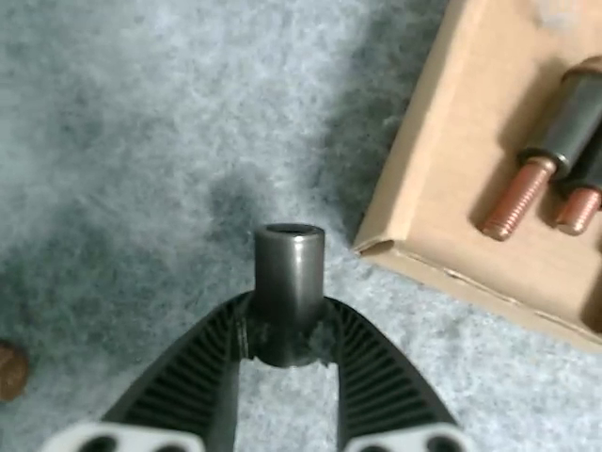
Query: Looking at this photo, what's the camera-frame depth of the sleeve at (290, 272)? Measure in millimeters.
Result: 100 millimeters
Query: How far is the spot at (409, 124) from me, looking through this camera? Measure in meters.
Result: 0.127 meters
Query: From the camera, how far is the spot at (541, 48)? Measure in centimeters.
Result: 16.2 centimeters
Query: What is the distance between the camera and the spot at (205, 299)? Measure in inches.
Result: 5.3 inches
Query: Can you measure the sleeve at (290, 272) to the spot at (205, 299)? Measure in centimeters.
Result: 4.6 centimeters
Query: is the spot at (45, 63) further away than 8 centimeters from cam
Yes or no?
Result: yes
